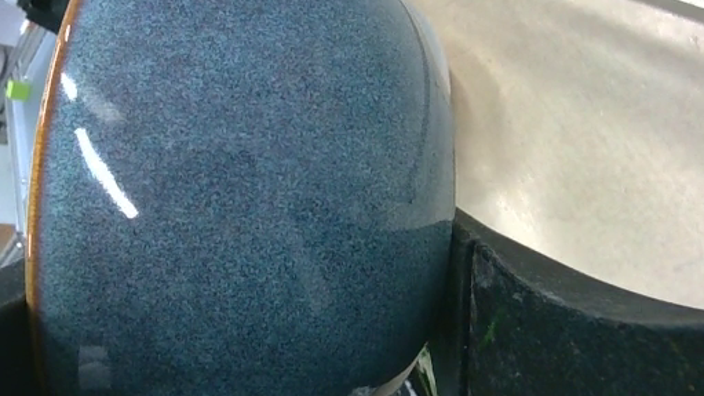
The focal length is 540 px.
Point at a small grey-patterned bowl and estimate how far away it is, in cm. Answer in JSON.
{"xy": [243, 200], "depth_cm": 7.9}
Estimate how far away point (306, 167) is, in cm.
8.2
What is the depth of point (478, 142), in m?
0.289
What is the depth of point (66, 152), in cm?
7.7
